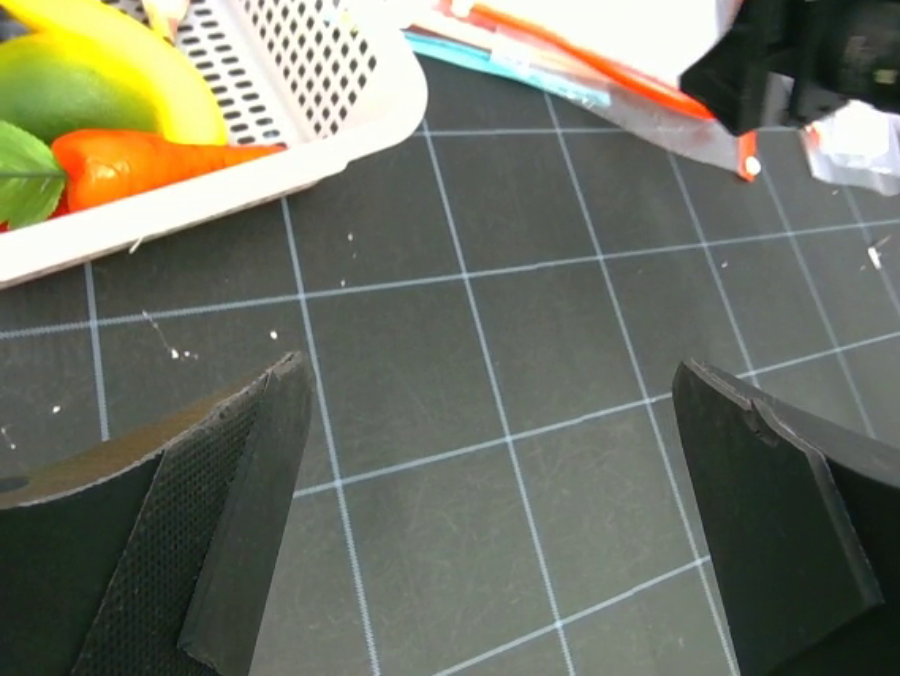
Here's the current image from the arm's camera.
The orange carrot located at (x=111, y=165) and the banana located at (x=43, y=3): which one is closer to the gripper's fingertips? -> the orange carrot
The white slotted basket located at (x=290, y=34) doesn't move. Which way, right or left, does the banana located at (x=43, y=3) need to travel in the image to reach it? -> right
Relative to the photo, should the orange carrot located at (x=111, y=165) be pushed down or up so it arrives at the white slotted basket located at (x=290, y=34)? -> up
